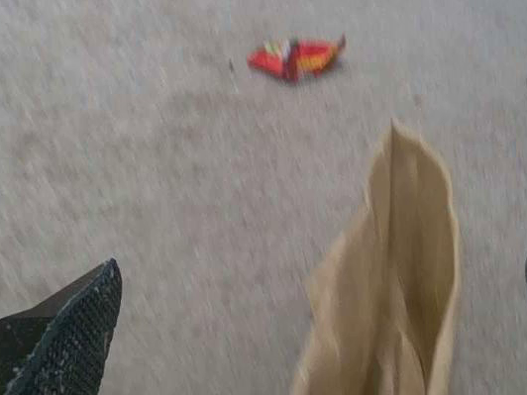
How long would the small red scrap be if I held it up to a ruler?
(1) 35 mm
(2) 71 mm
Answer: (2) 71 mm
